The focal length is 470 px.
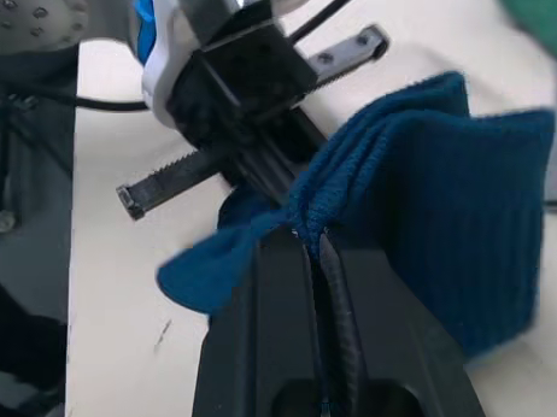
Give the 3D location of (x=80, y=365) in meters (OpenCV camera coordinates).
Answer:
(-0.091, 0.072, 0.215)

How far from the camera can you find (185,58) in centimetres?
16.1

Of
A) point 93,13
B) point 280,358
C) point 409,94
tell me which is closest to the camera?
point 280,358

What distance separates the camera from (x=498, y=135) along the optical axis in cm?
10.3

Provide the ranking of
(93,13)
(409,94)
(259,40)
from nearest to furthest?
(409,94) < (259,40) < (93,13)

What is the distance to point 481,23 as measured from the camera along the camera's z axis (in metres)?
0.275

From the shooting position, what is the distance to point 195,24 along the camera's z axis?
139 mm

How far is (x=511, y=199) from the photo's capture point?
0.114 metres

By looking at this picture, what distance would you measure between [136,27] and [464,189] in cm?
15.5

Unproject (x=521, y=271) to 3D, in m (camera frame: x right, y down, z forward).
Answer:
(0.064, 0.017, 0.126)

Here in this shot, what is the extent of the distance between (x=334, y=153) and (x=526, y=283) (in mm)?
71

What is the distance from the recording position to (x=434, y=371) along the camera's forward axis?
63 mm

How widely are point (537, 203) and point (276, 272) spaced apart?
78 mm

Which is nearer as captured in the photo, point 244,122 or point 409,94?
point 409,94

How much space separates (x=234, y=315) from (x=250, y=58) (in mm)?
111

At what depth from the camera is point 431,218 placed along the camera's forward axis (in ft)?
0.363

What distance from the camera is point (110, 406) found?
198mm

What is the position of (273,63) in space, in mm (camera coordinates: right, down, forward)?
(-2, -50, 160)

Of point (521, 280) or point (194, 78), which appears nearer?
point (521, 280)

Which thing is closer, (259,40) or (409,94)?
(409,94)

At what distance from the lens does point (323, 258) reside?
85mm

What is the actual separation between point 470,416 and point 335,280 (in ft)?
0.087

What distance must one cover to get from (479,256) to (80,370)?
180 mm
